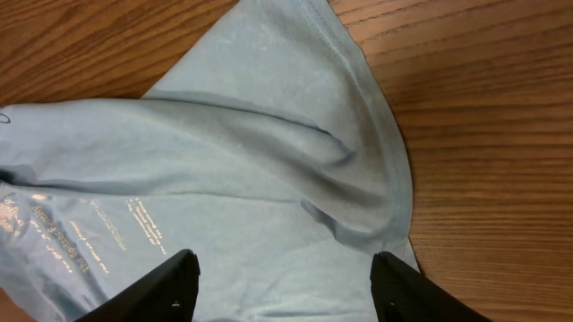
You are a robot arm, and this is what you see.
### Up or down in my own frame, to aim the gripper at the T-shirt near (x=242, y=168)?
down

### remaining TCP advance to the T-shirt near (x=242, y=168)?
~6.2 inches

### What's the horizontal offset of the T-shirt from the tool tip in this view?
left: 1.5 inches

